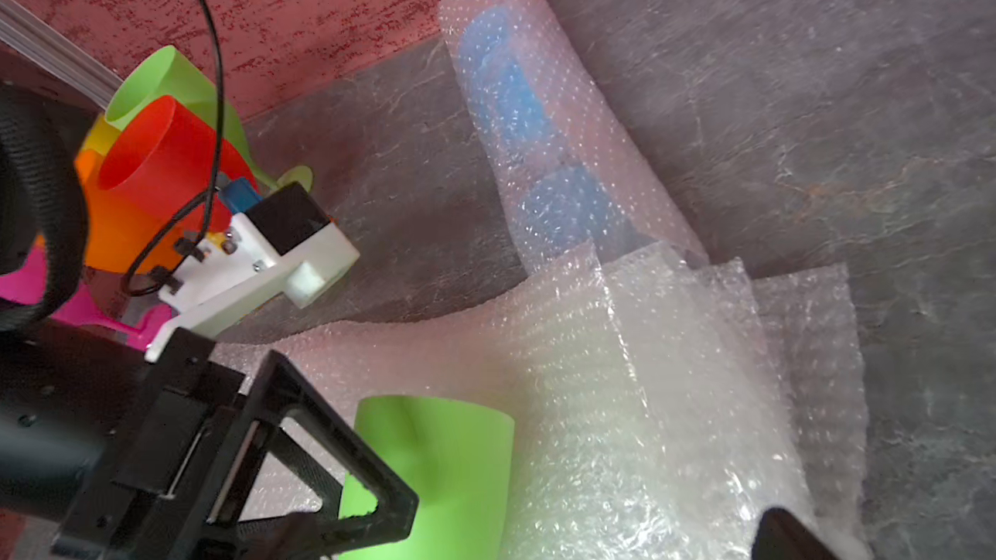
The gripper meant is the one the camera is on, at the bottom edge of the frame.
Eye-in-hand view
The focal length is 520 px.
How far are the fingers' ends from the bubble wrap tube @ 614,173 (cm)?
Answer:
21.4cm.
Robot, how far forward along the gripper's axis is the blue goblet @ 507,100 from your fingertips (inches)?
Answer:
11.2in.
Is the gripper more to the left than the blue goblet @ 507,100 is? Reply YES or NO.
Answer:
NO.
